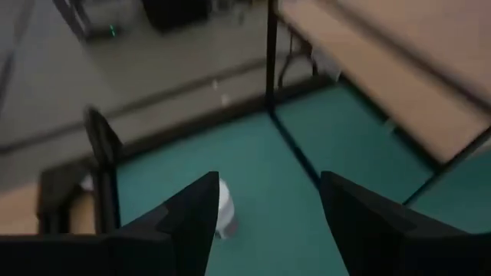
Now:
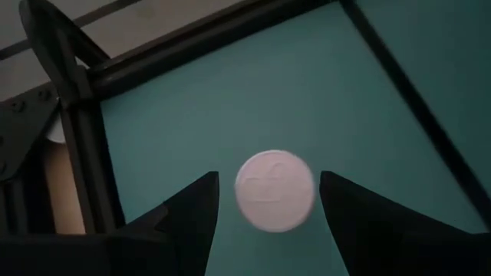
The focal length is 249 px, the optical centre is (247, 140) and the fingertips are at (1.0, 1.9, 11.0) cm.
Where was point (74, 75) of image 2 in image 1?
[106, 150]
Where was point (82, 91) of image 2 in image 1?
[109, 159]
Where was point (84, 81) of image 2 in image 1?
[111, 154]
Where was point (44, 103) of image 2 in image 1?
[82, 166]
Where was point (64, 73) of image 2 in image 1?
[100, 148]
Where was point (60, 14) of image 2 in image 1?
[102, 116]
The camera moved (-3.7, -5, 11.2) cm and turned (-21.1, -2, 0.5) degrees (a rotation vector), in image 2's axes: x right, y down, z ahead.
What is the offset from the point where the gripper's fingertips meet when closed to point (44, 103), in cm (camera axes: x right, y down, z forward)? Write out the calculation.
In image 1: (82, 166)
Lens distortion: small
Without the rotation = (82, 166) rotated by (21.1, 2, -0.5) degrees = (90, 75)
Disparity in x = 90 − 44 = 46 px
Pixels from centre = 90 − 247 = -157 px
Depth = (focal length × move right − pixels from centre × move ahead) ÷ disparity = (249 × (-3.7) − (-157) × 11.2) ÷ 46 = (-921.3 − (-1758.4)) ÷ 46 = 837.1 ÷ 46 = 18.2 cm
Right of the camera ≈ -15.1 cm
Down from the camera ≈ -2.7 cm
From the fingertips = (right, down, depth) − fingertips = (-15.1, -2.7, 18.2) − (1.0, 1.9, 11.0) = (-16.1, -4.6, 7.2) cm
Between the fingers? no
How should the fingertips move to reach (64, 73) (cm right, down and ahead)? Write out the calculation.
In image 1: (100, 148)
Lens distortion: small
Without the rotation = (100, 148) rotated by (21.1, 2, -0.5) degrees = (103, 55)
Disparity in x = 103 − 64 = 39 px
Pixels from centre = 103 − 247 = -144 px
Depth = (focal length × move right − pixels from centre × move ahead) ÷ disparity = (249 × (-3.7) − (-144) × 11.2) ÷ 39 = (-921.3 − (-1612.8)) ÷ 39 = 691.5 ÷ 39 = 17.7 cm
Right of the camera ≈ -13.2 cm
Down from the camera ≈ -4.9 cm
From the fingertips = (right, down, depth) − fingertips = (-13.2, -4.9, 17.7) − (1.0, 1.9, 11.0) = (-14.2, -6.8, 6.7) cm
Between the fingers? no
